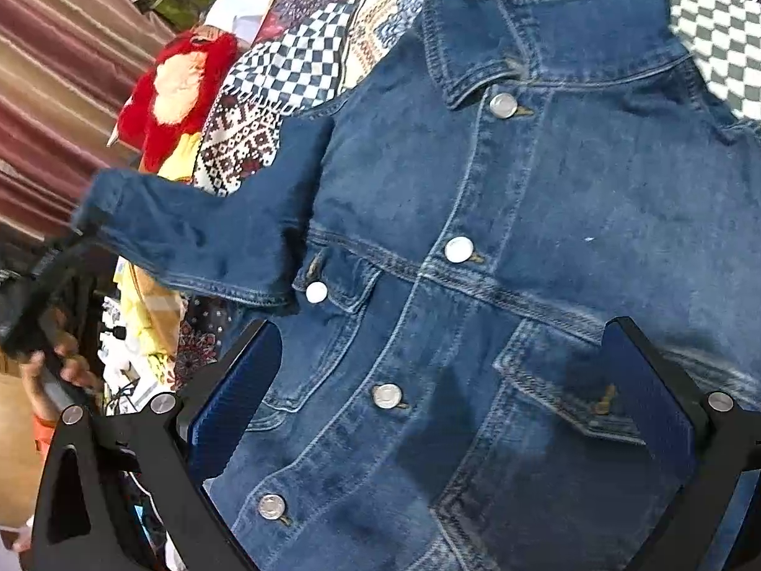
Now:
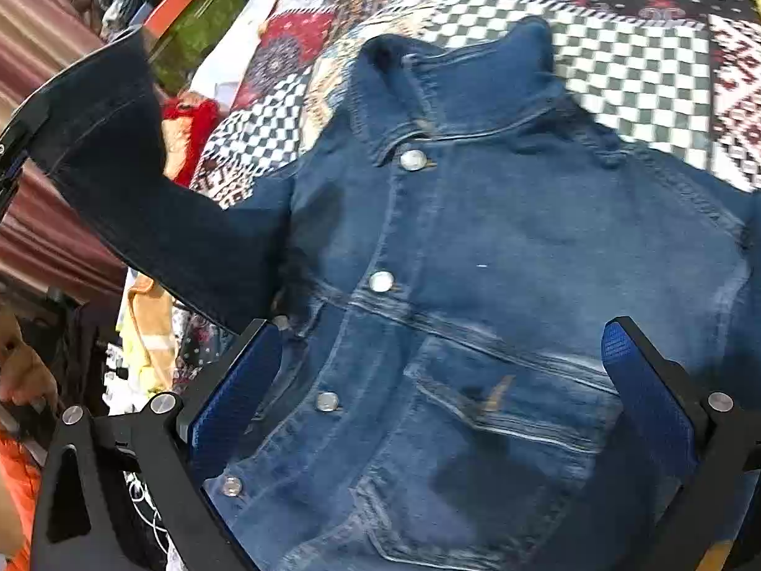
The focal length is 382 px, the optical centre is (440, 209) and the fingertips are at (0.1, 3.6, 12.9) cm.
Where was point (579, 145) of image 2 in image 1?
[693, 113]
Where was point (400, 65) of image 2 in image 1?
out of view
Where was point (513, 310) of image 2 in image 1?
[623, 294]
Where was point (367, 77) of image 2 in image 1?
[446, 4]
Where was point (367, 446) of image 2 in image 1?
[446, 454]
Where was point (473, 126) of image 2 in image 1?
[579, 74]
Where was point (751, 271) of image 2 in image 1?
out of view
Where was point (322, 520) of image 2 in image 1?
[398, 550]
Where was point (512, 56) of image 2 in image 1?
[627, 1]
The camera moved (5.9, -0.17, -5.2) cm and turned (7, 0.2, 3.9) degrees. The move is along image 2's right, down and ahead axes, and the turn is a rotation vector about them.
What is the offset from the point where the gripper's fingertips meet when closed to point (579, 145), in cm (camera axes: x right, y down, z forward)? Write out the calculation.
Same point in image 1: (693, 113)
Lens distortion: too large to triangulate
Depth ≈ 25.8 cm
Right of the camera ≈ 9.9 cm
Down from the camera ≈ -4.6 cm
From the fingertips = (right, down, depth) − fingertips = (9.9, -4.6, 25.8) − (0.1, 3.6, 12.9) = (9.8, -8.2, 12.9) cm
Would the fingertips close on that exact spot? no
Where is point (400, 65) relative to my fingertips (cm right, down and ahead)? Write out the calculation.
Same point in image 1: out of view, so can't triangulate
Depth ≈ 31.9 cm
Right of the camera ≈ -3.6 cm
Down from the camera ≈ -12.7 cm
From the fingertips = (right, down, depth) − fingertips = (-3.6, -12.7, 31.9) − (0.1, 3.6, 12.9) = (-3.7, -16.3, 19.0) cm
Would the fingertips close on that exact spot? no
